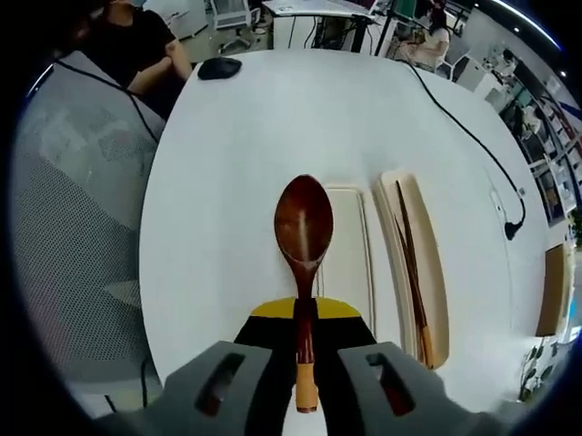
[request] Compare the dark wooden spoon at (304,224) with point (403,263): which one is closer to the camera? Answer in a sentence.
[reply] In the comparison between the dark wooden spoon at (304,224) and point (403,263), the closer to the camera is the dark wooden spoon at (304,224).
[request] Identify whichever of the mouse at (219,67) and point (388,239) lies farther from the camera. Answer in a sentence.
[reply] Of the two, the mouse at (219,67) and point (388,239), the farther is the mouse at (219,67).
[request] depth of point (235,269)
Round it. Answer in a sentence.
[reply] Point (235,269) is at a depth of 0.17 m.
